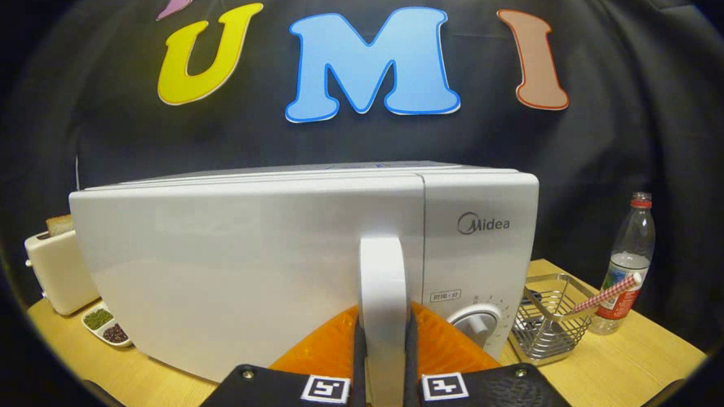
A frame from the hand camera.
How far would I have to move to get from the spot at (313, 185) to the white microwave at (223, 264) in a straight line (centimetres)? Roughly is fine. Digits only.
7
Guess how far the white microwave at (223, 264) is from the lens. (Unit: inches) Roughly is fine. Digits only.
5
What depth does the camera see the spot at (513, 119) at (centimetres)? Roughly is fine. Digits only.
43
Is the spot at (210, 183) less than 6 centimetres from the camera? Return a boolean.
false
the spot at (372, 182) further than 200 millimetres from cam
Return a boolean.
false
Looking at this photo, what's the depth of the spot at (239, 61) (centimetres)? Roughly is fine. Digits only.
47
